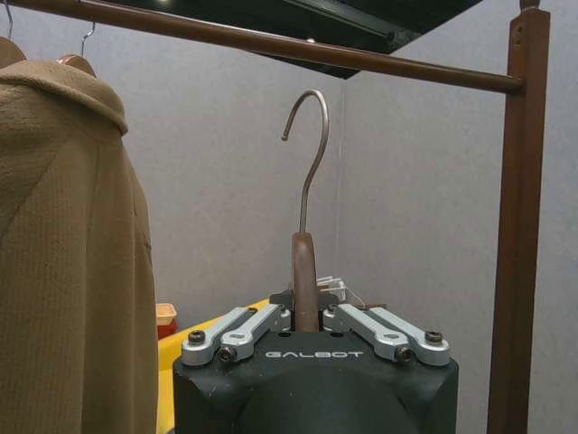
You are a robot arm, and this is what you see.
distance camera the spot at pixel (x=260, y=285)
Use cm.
100.7 centimeters
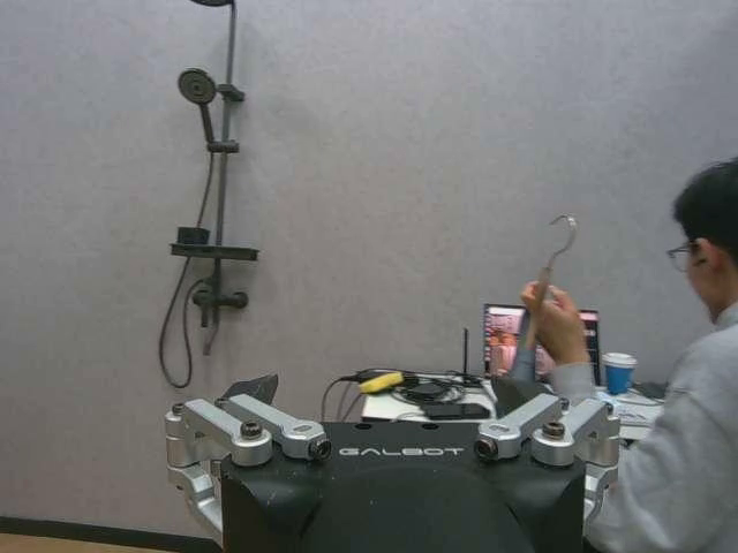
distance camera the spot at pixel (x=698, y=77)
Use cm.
135.9 centimeters
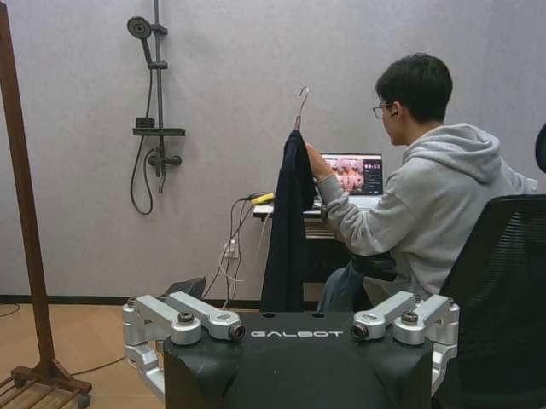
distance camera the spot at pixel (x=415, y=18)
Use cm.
164.4 centimeters
